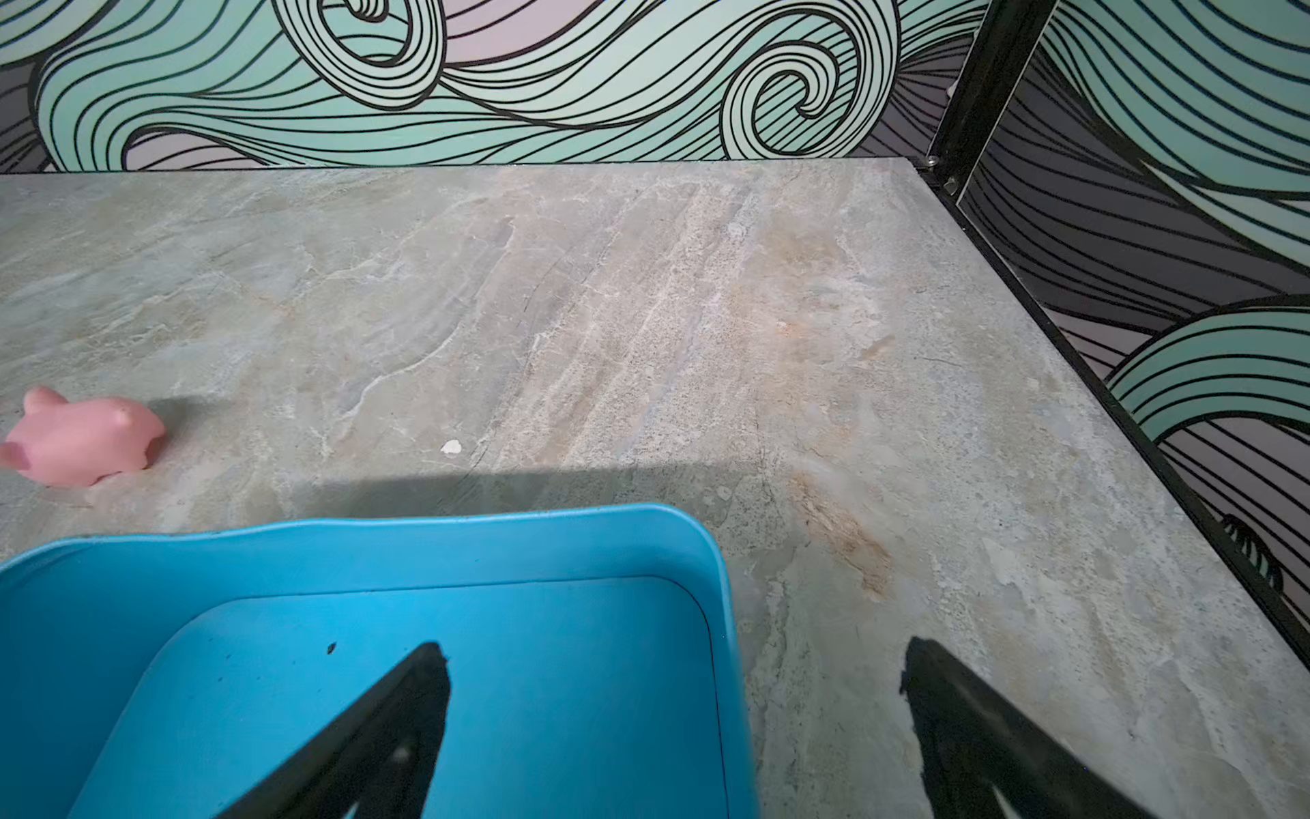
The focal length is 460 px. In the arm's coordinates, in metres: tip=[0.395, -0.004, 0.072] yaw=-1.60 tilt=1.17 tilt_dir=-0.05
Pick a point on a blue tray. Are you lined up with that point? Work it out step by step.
Blue tray: pixel (170, 678)
Spot straight below the gripper: (661, 719)
Gap right in the picture: about -0.156 m
Gap up in the picture: about 0.011 m
Picture right, in the arm's axes = (cos(yaw), sin(yaw)) = (cos(-1.60), sin(-1.60)) = (-0.029, -1.000)
Picture up, in the arm's axes = (-sin(yaw), cos(yaw)) = (1.000, -0.029)
Move = gap right * picture right + gap up * picture up = -0.156 * (-0.029, -1.000) + 0.011 * (1.000, -0.029) = (0.016, 0.156) m
Target = tip + move = (0.395, -0.004) + (0.016, 0.156) = (0.411, 0.152) m
Distance to move = sqrt(0.016^2 + 0.156^2) = 0.157 m
Lined up (within 0.02 m)? 0.157 >= 0.02, so no
